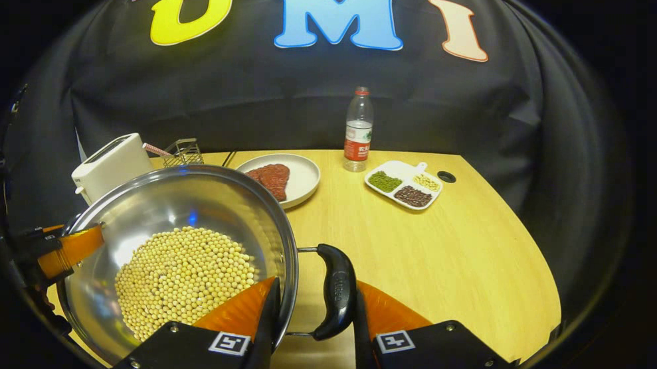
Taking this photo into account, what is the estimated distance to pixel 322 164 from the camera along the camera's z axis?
555 millimetres

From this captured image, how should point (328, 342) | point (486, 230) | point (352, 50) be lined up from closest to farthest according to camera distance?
point (328, 342) → point (486, 230) → point (352, 50)

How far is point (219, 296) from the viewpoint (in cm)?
15.3

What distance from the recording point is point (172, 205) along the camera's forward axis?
8.31 inches

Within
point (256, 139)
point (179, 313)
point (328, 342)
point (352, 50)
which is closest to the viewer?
point (179, 313)

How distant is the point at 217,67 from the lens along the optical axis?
0.448m

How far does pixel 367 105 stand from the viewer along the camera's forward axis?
1.443 ft

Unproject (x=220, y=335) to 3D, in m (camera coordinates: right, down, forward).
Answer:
(-0.041, 0.069, 0.056)

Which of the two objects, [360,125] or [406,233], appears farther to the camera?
[360,125]

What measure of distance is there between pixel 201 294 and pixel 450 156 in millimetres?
732

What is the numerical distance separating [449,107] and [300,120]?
45.3 cm

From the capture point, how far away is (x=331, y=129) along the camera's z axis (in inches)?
23.36

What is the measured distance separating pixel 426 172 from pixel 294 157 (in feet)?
1.106

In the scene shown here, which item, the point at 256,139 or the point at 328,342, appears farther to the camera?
the point at 256,139

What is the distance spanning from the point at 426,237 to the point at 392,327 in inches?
12.15

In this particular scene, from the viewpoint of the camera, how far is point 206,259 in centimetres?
18.5

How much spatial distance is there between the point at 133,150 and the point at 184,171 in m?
0.348

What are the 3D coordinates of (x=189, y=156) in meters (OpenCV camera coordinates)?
(-0.366, -0.089, 0.475)

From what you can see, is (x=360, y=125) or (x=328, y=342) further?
(x=360, y=125)

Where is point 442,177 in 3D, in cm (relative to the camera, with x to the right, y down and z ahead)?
(30.2, -2.4, 50.8)

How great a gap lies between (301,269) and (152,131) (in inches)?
25.25

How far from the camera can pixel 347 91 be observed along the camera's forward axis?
0.529 m

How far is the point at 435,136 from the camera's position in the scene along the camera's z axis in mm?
593
